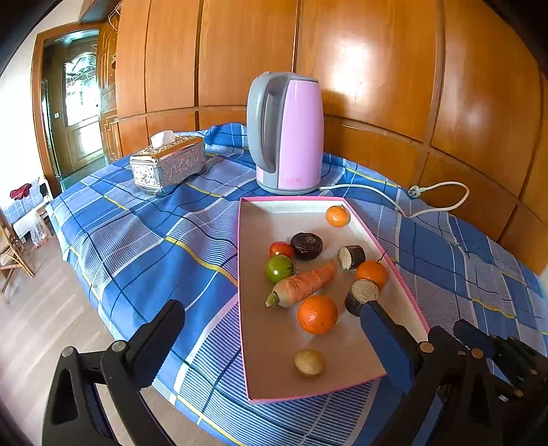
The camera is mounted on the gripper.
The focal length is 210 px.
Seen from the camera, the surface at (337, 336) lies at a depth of 188mm.
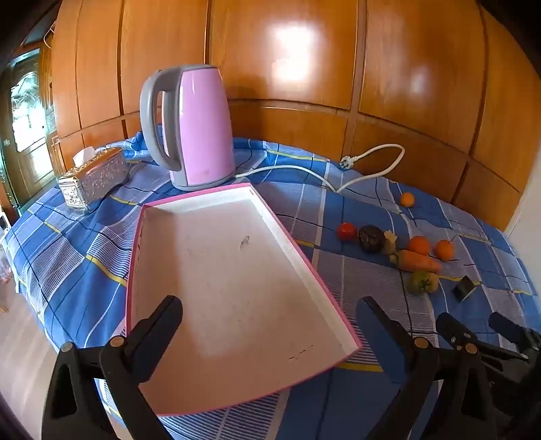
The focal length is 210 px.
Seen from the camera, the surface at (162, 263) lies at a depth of 233mm.
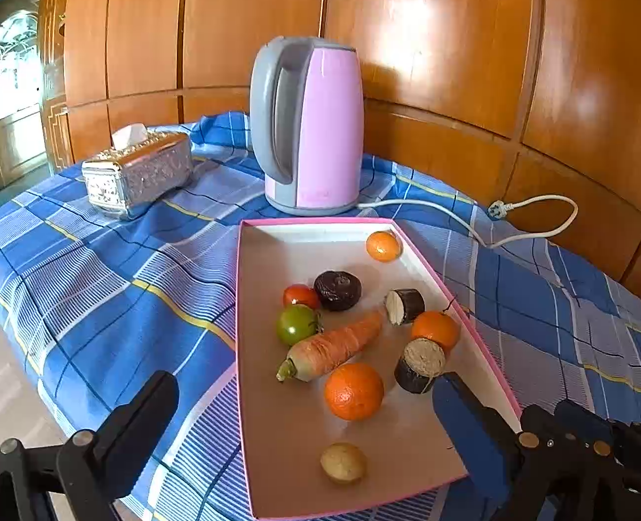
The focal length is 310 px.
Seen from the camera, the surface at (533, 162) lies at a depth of 439mm.
